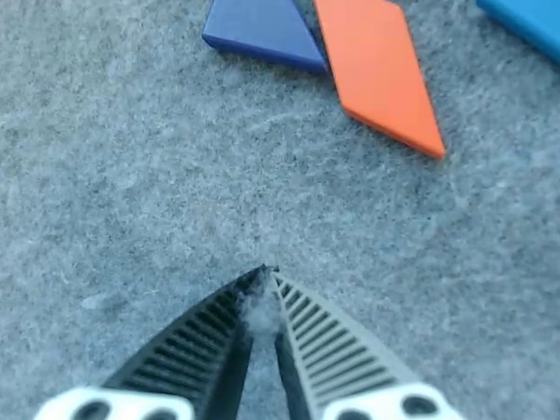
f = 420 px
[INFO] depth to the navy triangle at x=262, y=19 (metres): 0.14
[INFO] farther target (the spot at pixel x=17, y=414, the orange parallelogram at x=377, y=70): spot at pixel x=17, y=414
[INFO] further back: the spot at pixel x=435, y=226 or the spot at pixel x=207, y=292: spot at pixel x=207, y=292
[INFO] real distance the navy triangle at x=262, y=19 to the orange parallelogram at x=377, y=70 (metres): 0.04
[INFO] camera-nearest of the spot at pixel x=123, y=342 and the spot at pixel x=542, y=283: spot at pixel x=542, y=283
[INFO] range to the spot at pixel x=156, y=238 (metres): 0.15
